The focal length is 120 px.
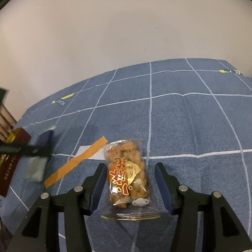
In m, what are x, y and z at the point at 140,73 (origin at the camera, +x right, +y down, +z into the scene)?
(0.042, -0.155, 0.324)

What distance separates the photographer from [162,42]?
315 mm

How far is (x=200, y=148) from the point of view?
0.391 feet

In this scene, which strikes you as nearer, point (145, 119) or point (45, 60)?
point (145, 119)

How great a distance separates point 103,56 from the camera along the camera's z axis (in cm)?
39.0

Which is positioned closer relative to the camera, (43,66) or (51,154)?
(51,154)

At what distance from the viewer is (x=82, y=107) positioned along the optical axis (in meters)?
0.290

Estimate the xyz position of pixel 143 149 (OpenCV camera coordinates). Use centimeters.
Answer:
(2.2, 2.9, 14.6)

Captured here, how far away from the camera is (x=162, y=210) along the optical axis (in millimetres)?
89

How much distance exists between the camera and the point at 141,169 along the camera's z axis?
110mm

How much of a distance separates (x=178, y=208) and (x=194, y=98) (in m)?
0.184

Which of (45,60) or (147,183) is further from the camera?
(45,60)

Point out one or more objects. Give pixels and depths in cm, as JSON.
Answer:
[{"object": "orange strip", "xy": [74, 160], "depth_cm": 16.9}, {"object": "blue grid-patterned cloth", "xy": [200, 126], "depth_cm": 14.0}, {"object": "white card", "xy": [98, 155], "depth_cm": 16.2}]

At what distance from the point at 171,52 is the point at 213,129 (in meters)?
0.330

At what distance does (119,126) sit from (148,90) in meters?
0.106

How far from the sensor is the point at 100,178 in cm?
9.0

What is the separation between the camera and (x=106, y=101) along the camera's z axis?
0.265m

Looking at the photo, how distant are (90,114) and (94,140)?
0.080 m
